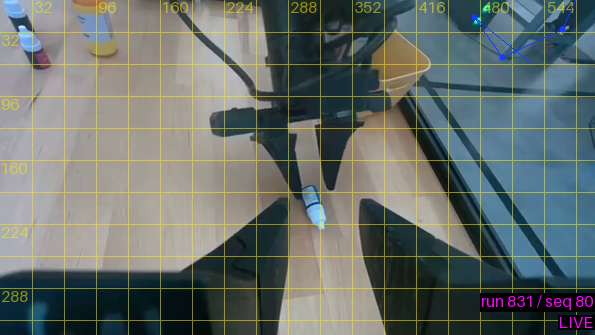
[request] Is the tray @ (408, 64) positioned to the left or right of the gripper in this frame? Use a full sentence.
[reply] To bring the tool in line with the tray @ (408, 64), nudge it right.
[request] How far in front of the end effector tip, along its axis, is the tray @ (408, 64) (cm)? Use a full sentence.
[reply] Projected onto the approach axis, the distance from the fingertips to the tray @ (408, 64) comes to 38.3 centimeters.
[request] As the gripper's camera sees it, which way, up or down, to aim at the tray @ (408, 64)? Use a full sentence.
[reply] For pointing at the tray @ (408, 64), the required shift in the wrist image is up.
